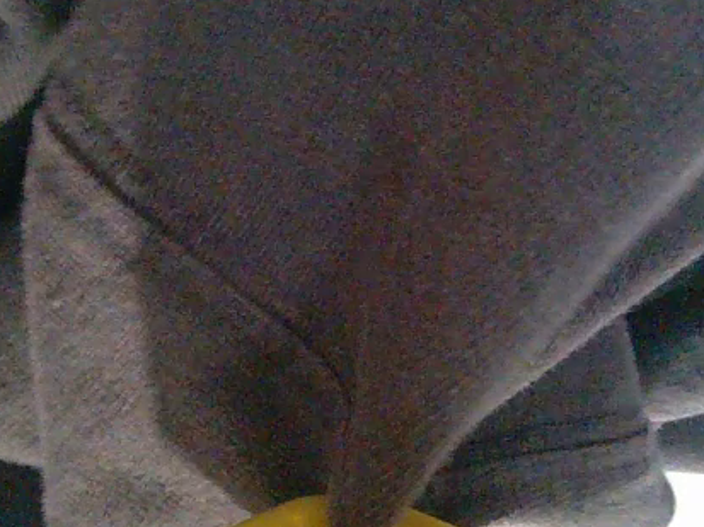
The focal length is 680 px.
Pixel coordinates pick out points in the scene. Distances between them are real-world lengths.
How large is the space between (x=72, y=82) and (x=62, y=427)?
5.5 centimetres

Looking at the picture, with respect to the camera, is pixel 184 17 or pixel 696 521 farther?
pixel 696 521

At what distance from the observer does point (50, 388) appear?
0.107 m

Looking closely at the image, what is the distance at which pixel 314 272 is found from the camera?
0.098 m

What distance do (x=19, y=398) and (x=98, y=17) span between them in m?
0.070

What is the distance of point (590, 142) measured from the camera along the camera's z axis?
8.7 centimetres

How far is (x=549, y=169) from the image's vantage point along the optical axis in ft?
0.287

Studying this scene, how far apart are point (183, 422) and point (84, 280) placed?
0.027 meters

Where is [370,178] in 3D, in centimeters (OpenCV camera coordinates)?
(0.3, -1.2, 9.5)

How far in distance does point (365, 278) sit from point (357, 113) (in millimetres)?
23

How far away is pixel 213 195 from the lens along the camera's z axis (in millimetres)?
96

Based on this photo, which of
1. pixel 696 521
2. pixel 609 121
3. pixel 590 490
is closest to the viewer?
pixel 609 121

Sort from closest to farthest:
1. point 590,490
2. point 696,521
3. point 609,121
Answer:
point 609,121 → point 590,490 → point 696,521

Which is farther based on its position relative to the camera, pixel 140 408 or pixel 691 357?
pixel 691 357

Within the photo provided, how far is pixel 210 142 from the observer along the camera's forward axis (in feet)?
0.314

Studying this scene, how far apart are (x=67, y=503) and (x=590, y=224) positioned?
0.311 feet

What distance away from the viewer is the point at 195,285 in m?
0.099

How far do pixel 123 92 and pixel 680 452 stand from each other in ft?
0.418

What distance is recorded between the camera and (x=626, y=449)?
0.110 meters

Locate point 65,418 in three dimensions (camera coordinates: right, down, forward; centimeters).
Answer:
(-4.7, 2.5, 10.8)

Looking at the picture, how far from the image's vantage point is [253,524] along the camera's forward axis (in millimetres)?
80

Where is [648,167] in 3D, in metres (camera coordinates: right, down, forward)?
(0.038, -0.012, 0.087)
